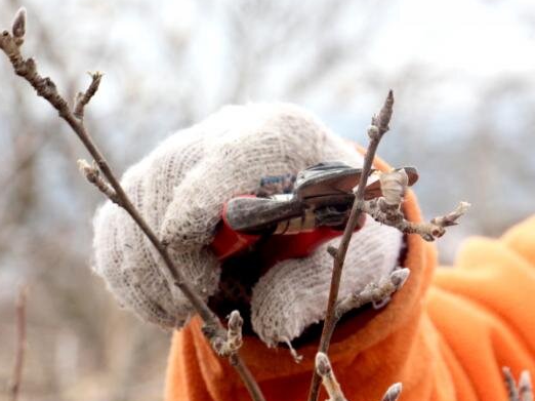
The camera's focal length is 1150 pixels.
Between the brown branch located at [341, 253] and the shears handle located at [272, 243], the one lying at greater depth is the shears handle.
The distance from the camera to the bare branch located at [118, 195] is 403 millimetres.
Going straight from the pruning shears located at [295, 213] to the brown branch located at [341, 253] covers 70 millimetres.
